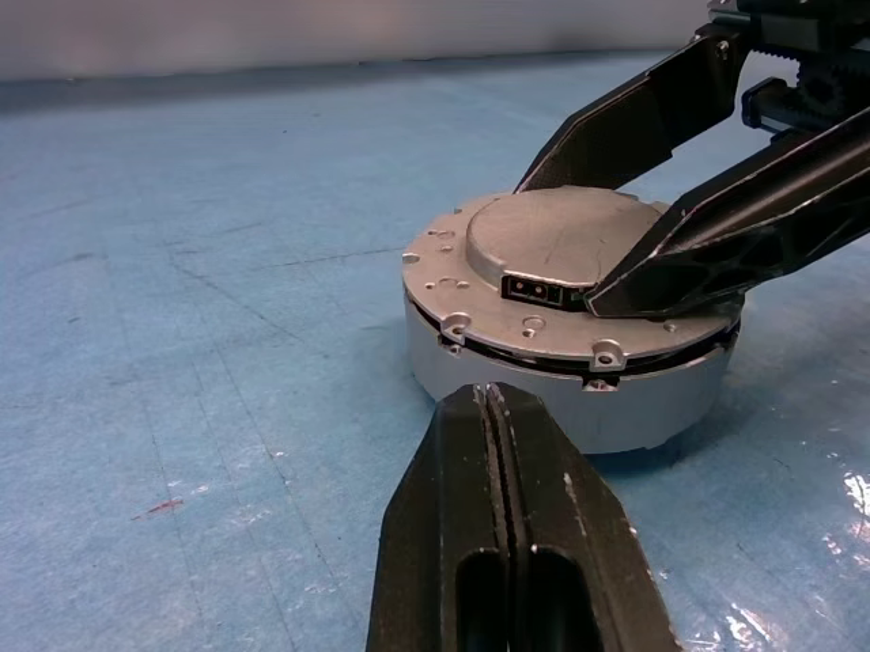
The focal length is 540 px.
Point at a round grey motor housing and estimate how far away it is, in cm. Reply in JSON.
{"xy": [623, 383], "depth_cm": 11.7}
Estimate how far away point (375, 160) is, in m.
0.306
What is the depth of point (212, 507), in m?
0.125
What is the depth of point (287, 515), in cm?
12.5
